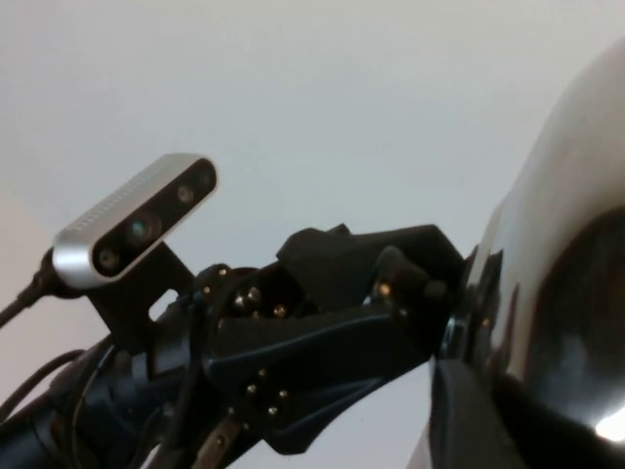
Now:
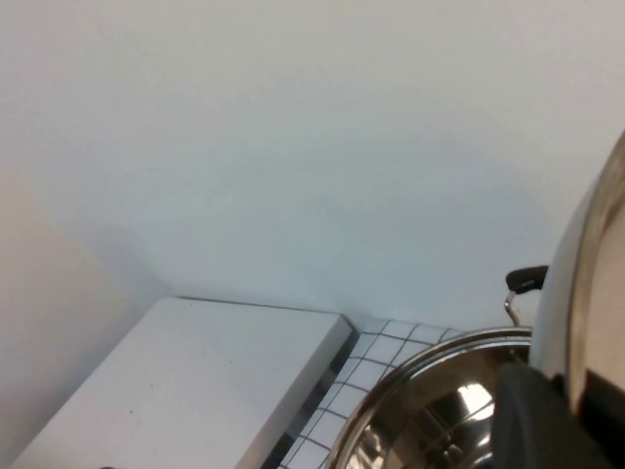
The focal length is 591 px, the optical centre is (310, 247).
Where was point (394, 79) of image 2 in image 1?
[461, 107]
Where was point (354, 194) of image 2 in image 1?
[442, 216]
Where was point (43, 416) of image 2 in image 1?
out of view
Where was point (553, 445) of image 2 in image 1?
on the gripper
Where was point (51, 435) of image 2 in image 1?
out of view
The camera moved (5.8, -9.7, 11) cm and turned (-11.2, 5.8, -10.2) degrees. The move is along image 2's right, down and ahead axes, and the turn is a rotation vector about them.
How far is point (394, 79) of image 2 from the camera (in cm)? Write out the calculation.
In image 1: (461, 107)
Lens distortion: small
Without the rotation = (461, 107) rotated by (11.2, -5.8, 10.2) degrees = (440, 9)
Parallax in y = 9 − 79 = -70 px
Pixels from centre = 9 − 247 = -238 px
Depth = (focal length × move down − pixels from centre × move ahead) / parallax = (591 × (-9.7) − (-238) × 11) / (-70) = (-5732.7 − (-2618)) / (-70) = -3114.7 / (-70) = 44.5 cm
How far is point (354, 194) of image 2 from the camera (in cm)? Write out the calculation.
In image 1: (442, 216)
Lens distortion: small
Without the rotation = (442, 216) rotated by (11.2, -5.8, 10.2) degrees = (397, 119)
Parallax in y = 119 − 194 = -75 px
Pixels from centre = 119 − 247 = -128 px
Depth = (focal length × move down − pixels from centre × move ahead) / parallax = (591 × (-9.7) − (-128) × 11) / (-75) = (-5732.7 − (-1408)) / (-75) = -4324.7 / (-75) = 57.7 cm
